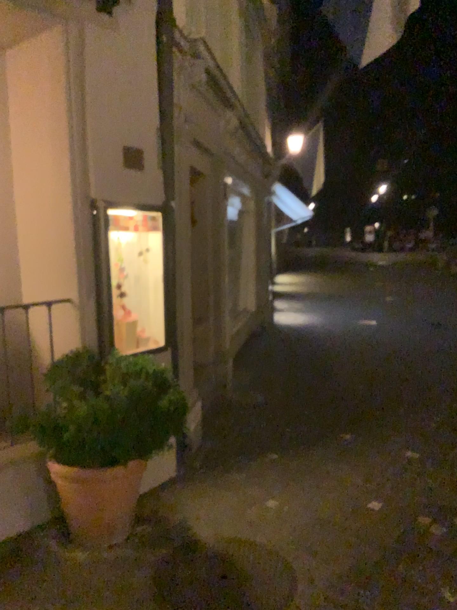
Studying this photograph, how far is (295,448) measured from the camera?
171 inches

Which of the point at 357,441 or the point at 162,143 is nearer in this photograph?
the point at 162,143

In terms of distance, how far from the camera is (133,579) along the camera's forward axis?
99.9 inches

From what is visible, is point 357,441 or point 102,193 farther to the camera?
point 357,441

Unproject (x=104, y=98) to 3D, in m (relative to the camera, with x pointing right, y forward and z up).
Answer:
(-0.75, 3.14, 1.23)

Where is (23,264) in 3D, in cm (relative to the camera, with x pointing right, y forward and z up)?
(-137, 344, 23)

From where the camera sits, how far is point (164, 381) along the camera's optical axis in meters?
2.81

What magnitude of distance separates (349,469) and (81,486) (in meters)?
2.12

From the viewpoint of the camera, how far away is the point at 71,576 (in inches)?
101

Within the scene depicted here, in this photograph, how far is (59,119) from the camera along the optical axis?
3123mm

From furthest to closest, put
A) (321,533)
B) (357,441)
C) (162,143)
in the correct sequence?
(357,441) → (162,143) → (321,533)

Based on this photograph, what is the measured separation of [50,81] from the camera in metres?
3.13

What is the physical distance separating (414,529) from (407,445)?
139 cm

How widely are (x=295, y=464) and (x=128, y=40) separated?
3.23 m

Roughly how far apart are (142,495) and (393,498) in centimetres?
168

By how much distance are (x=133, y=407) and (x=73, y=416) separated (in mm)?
284

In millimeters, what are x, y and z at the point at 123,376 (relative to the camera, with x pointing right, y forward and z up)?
(-553, 2734, -417)

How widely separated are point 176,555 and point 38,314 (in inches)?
67.6

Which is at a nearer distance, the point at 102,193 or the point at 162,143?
the point at 102,193

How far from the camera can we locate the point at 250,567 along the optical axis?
2.65m

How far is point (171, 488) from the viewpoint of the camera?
11.7 ft

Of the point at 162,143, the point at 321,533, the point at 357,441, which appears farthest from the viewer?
the point at 357,441

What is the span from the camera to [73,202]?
3.08 meters
